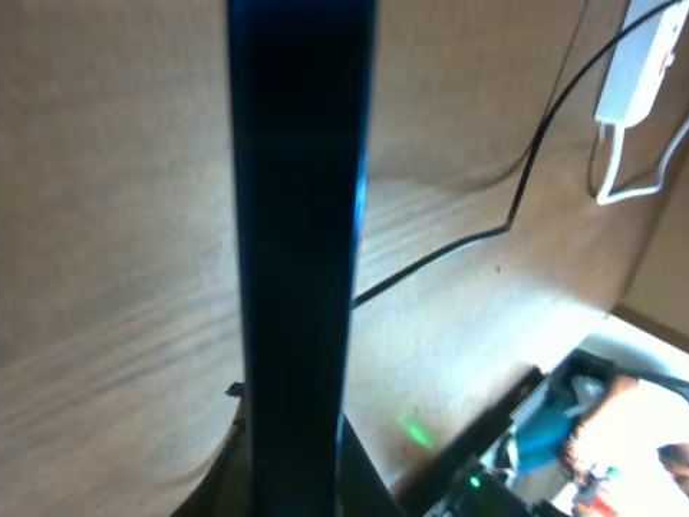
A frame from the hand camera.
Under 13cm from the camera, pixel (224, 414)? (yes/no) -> no
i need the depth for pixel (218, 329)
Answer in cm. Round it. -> approximately 21cm
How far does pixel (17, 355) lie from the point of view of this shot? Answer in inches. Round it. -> approximately 6in
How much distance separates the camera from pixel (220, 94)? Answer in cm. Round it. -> approximately 16cm
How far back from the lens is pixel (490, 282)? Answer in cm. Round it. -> approximately 40cm
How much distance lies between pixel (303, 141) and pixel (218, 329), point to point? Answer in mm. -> approximately 176mm
